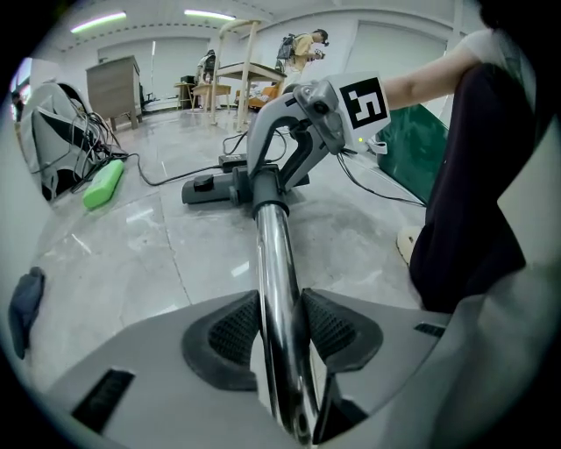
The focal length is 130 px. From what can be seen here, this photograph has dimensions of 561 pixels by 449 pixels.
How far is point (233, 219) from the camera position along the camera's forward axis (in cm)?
22.4

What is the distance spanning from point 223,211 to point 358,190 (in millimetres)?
456

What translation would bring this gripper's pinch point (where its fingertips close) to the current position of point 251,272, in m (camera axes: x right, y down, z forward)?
(-0.046, 0.009, 0.060)

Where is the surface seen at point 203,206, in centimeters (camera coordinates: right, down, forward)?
(-14.4, -3.6, 23.0)

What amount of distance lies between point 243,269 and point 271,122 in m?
0.19

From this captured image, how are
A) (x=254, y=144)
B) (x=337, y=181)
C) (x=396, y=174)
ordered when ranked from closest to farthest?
(x=254, y=144) < (x=337, y=181) < (x=396, y=174)

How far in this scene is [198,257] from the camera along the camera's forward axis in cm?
16.7

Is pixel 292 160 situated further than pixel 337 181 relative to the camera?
No

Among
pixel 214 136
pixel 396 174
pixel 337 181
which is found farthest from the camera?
pixel 396 174

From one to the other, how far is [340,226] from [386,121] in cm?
20.8

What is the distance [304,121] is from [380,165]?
3.861 feet

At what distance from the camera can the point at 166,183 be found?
253mm

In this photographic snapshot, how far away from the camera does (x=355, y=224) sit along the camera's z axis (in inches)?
11.50

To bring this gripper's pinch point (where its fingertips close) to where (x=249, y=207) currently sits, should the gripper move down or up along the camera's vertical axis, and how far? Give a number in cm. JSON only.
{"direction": "up", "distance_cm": 8.8}

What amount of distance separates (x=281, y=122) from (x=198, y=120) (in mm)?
1362

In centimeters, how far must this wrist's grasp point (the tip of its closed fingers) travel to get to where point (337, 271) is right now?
12.3

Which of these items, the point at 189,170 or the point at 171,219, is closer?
the point at 171,219

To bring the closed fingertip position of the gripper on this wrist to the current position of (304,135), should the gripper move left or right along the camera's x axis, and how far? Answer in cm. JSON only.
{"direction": "right", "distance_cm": 2.8}

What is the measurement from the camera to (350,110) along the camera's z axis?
11.9 centimetres

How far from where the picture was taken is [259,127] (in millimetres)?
138

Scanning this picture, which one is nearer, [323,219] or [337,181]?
[323,219]

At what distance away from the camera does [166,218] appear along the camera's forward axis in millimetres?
193

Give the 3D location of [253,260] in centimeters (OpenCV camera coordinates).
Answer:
(-3.7, 4.9, 18.2)

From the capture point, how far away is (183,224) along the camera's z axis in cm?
19.6

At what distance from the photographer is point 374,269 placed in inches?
8.33

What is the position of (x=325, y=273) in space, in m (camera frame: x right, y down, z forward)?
(0.070, 0.073, 0.190)

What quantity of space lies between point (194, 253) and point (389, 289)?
332 millimetres
